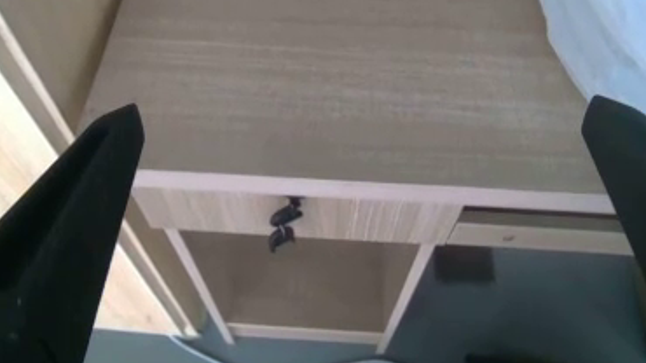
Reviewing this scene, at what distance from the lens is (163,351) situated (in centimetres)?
104.0

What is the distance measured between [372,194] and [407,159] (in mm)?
37

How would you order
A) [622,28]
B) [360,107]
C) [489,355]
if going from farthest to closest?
[489,355] > [360,107] > [622,28]

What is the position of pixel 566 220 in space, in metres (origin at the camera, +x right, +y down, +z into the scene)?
(0.215, 0.034, 0.517)

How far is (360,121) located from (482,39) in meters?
0.14

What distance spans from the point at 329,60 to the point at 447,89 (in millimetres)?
100

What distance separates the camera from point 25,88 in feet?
1.31

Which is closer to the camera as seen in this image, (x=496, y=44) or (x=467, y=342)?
(x=496, y=44)

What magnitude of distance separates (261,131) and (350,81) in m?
0.09

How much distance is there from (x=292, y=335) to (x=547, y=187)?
66.8 cm

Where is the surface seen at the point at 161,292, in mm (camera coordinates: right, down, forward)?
(-226, 155, 810)

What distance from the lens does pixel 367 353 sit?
3.442ft

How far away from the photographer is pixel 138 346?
104.3cm

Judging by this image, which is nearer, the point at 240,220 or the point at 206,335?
the point at 240,220

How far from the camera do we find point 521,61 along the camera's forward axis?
48.5 centimetres

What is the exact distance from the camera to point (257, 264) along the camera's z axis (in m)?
0.99

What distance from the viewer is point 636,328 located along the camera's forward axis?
108.2 centimetres

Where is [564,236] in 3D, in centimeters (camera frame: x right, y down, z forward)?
(21.9, 5.0, 53.2)

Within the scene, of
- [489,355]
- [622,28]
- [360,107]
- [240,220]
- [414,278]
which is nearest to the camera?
[622,28]

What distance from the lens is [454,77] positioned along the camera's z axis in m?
0.47

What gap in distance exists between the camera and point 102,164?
106 millimetres

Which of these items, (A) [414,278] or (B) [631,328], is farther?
(B) [631,328]

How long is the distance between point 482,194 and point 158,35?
29.6cm
